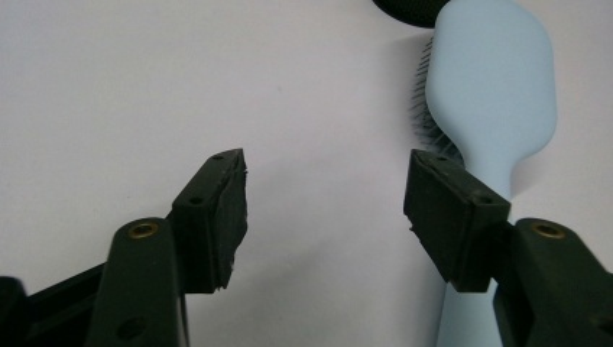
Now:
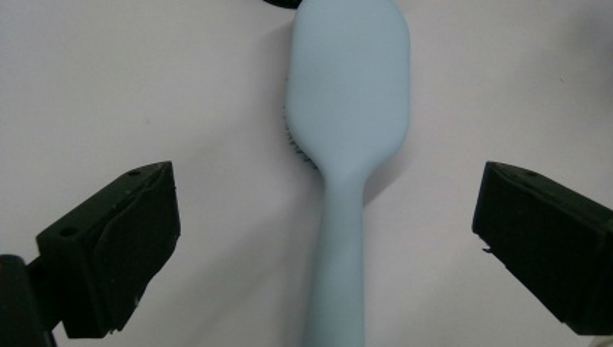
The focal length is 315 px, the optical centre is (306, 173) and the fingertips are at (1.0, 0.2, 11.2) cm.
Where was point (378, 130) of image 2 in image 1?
[527, 121]
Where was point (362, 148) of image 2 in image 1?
[511, 134]
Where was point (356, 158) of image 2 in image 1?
[505, 143]
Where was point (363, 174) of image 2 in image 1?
[513, 160]
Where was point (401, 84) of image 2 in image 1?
[546, 85]
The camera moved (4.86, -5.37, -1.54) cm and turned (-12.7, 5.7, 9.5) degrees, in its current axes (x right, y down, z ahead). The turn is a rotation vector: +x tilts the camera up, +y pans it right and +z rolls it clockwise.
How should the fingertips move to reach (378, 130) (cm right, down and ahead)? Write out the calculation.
Match in image 1: (527, 121)
Lens distortion: small
With the camera's turn undone = (527, 121) rotated by (12.7, -5.7, -9.5) degrees = (480, 17)
Shift in y = 17 - 130 = -113 px
Pixels from centre = 17 - 173 = -156 px
Depth = (focal length * move down - pixels from centre * move ahead) / shift = (315 * (-5.37) - (-156) * (-1.54)) / (-113) = (-1691.55 - 240.24) / (-113) = -1931.79 / (-113) = 17.1 cm
Right of the camera = (x - centre x) * depth / focal length = (378 - 306) * 17.1 / 315 = 3.9 cm
Down from the camera = (y - centre y) * depth / focal length = (130 - 173) * 17.1 / 315 = -2.3 cm
Offset = (right, down, depth) - fingertips = (3.9, -2.3, 17.1) - (1.0, 0.2, 11.2) = (2.9, -2.5, 5.9) cm
If I closed now, would that point be between the fingertips? no
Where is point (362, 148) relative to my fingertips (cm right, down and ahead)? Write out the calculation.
Match in image 1: (511, 134)
Lens distortion: small
With the camera's turn undone = (511, 134) rotated by (12.7, -5.7, -9.5) degrees = (465, 33)
Shift in y = 33 - 148 = -115 px
Pixels from centre = 33 - 173 = -140 px
Depth = (focal length * move down - pixels from centre * move ahead) / shift = (315 * (-5.37) - (-140) * (-1.54)) / (-115) = (-1691.55 - 215.6) / (-115) = -1907.15 / (-115) = 16.6 cm
Right of the camera = (x - centre x) * depth / focal length = (362 - 306) * 16.6 / 315 = 3.0 cm
Down from the camera = (y - centre y) * depth / focal length = (148 - 173) * 16.6 / 315 = -1.3 cm
Offset = (right, down, depth) - fingertips = (3.0, -1.3, 16.6) - (1.0, 0.2, 11.2) = (2.0, -1.5, 5.4) cm
If I closed now, would that point be between the fingertips? no
